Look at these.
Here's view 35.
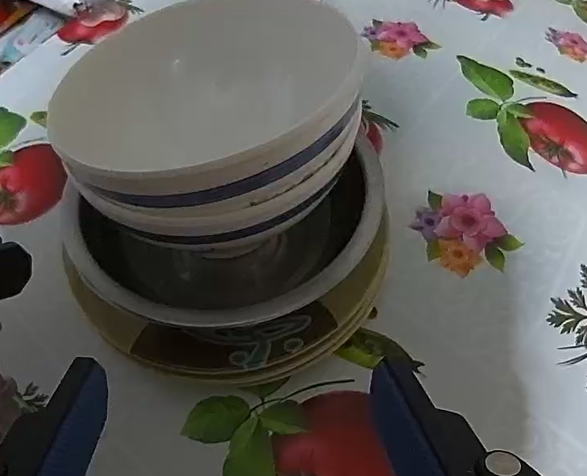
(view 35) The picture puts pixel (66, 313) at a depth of 224 mm.
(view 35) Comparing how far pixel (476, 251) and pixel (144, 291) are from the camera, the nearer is pixel (144, 291).
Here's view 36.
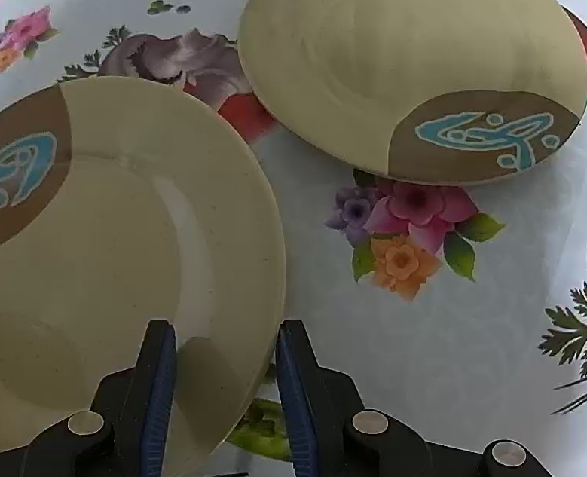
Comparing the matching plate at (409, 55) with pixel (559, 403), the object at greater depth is the matching plate at (409, 55).
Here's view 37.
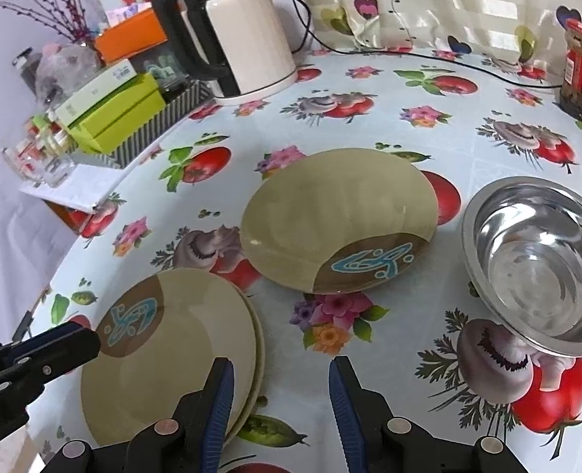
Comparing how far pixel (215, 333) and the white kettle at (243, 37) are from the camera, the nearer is pixel (215, 333).
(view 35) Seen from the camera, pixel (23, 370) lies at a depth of 206 mm.
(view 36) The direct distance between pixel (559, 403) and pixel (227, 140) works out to 141 mm.
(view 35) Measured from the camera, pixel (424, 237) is 251 mm away.
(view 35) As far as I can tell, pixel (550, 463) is 184 mm from the camera.
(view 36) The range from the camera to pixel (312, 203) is 166 mm.
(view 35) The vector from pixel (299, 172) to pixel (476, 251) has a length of 142 mm.
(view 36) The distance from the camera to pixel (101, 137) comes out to 152 mm.
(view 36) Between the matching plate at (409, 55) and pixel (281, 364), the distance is 137 mm.
